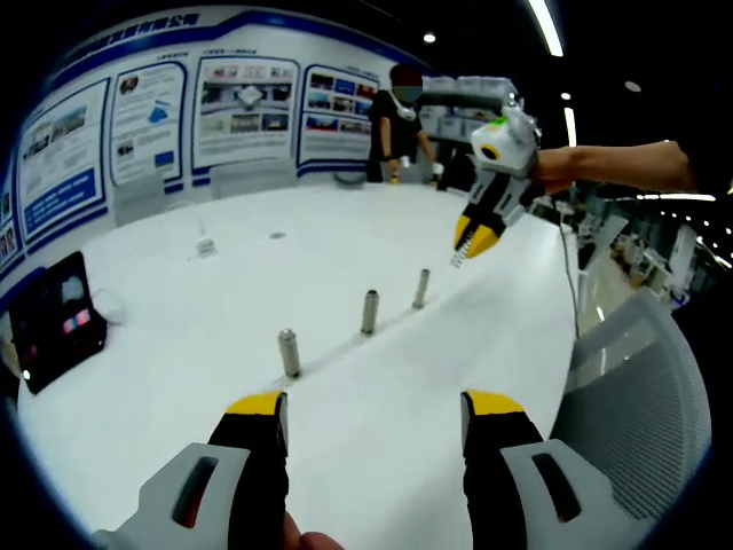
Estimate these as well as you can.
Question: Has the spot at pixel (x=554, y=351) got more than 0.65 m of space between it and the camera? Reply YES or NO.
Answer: NO.

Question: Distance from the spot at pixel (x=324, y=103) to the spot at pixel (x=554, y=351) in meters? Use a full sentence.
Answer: The distance of the spot at pixel (x=554, y=351) from the spot at pixel (x=324, y=103) is about 2.547 m.

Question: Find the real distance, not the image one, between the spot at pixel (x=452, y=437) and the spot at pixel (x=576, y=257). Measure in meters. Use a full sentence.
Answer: The Euclidean distance from the spot at pixel (x=452, y=437) to the spot at pixel (x=576, y=257) measures 0.956 m.

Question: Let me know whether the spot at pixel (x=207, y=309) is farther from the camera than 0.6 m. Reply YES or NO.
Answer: NO.

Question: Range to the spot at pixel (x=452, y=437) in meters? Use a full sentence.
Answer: The z-distance from the camera to the spot at pixel (x=452, y=437) is 0.173 m.

